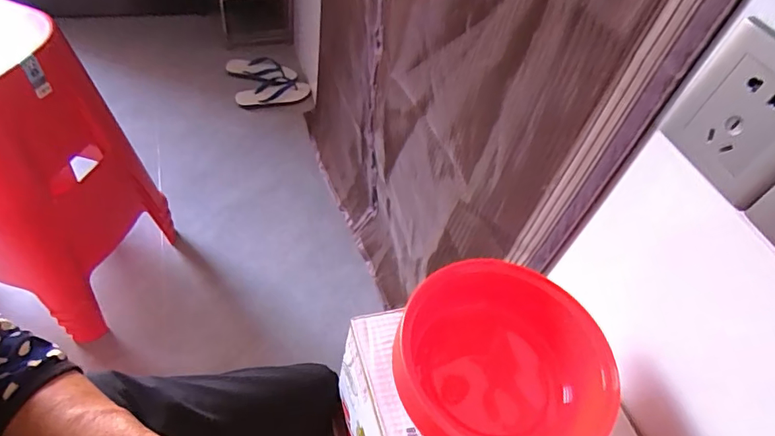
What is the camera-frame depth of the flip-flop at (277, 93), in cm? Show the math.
Opposite edges: (235, 100), (311, 90)
Actual size across the view ≈ 26.8 cm
Size in pixels = √((311 − 235)² + (100 − 90)²) = 77 px
Focal length ≈ 480 px
Depth = focal length × actual size ÷ size in pixels = 480 × 26.8 ÷ 77 = 167.1 cm
